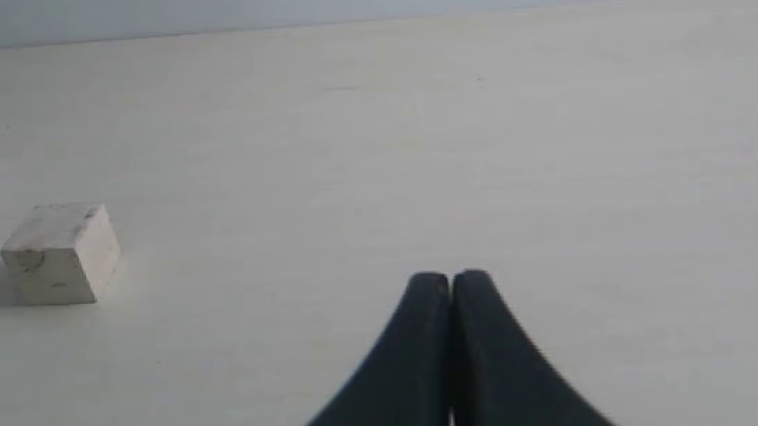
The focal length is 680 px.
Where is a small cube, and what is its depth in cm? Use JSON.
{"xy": [60, 253], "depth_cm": 36.1}
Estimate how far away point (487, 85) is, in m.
0.563
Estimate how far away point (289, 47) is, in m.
0.638
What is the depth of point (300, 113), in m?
0.537
